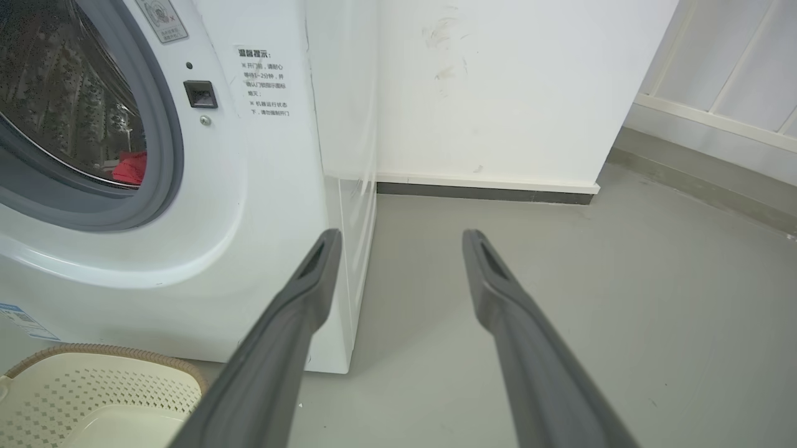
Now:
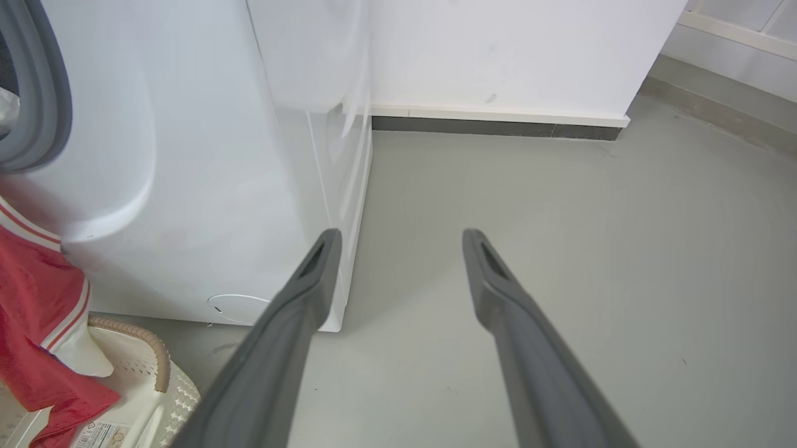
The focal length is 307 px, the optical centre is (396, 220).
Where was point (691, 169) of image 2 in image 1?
[657, 229]
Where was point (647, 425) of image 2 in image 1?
out of view
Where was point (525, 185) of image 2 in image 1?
[510, 244]
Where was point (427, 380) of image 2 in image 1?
[425, 419]
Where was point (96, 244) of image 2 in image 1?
[162, 290]
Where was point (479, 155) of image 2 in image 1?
[469, 217]
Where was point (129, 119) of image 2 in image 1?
[219, 202]
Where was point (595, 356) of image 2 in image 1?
hidden
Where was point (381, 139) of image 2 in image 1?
[384, 201]
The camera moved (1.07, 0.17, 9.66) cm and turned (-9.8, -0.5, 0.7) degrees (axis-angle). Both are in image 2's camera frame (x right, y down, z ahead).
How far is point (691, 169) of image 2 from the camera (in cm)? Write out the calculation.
Match in image 1: (657, 229)
Lens distortion: too large to triangulate
Estimated depth ≈ 76.4 cm
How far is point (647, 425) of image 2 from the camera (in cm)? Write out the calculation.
Match in image 1: out of view, so can't triangulate
Estimated depth ≈ 40.0 cm
